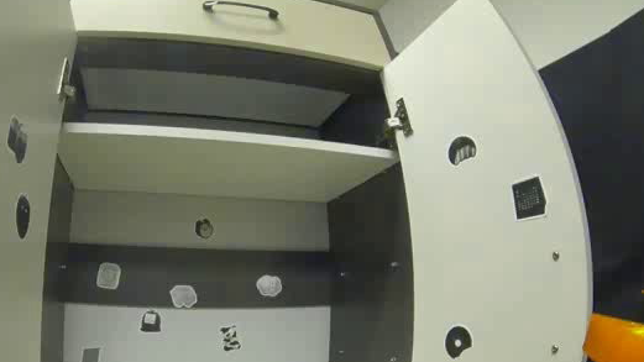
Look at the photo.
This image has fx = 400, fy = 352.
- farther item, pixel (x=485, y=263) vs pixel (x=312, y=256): Pixel (x=312, y=256)
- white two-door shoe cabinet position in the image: (x=216, y=176)
